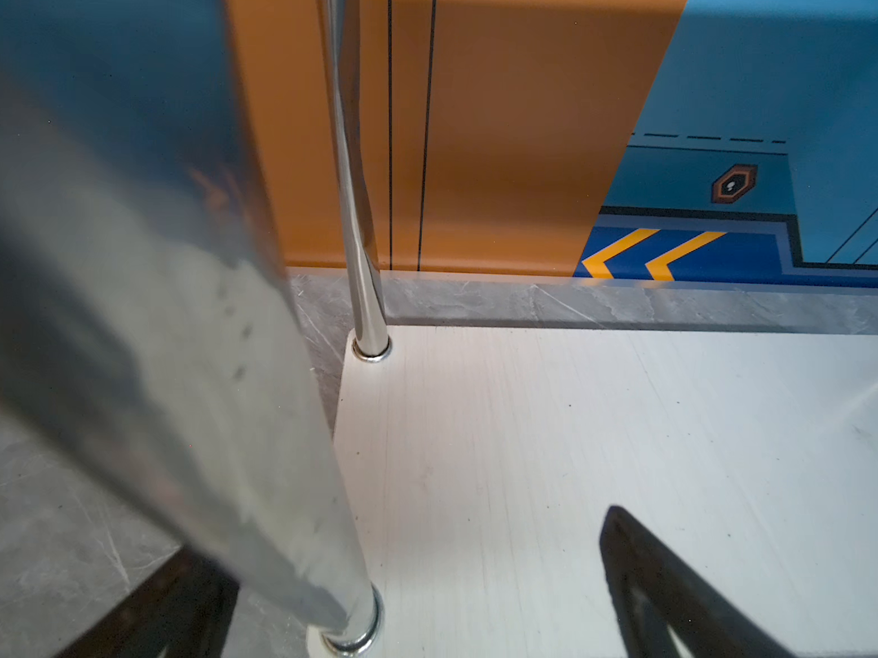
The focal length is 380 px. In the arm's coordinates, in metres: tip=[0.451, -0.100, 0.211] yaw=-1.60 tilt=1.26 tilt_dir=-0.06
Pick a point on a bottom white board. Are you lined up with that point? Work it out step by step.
Bottom white board: at (788, 452)
Where the gripper would land if lowered vertically: (399, 626)
Error right in the picture ≈ 0.260 m
Error up in the picture ≈ 0.086 m
Picture right, in the arm's axes = (cos(yaw), sin(yaw)) = (cos(-1.60), sin(-1.60)) = (-0.029, -1.000)
Picture up, in the arm's axes = (-sin(yaw), cos(yaw)) = (1.000, -0.029)
Move = error right · picture right + error up · picture up = 0.260 · (-0.029, -1.000) + 0.086 · (1.000, -0.029) = (0.078, -0.262) m
Target = tip + move = (0.451, -0.100) + (0.078, -0.262) = (0.529, -0.362) m
Length of the move = √(0.078² + (-0.262)²) = 0.273 m
Lined up (within 0.02 m)? 0.273 ≥ 0.02, so no
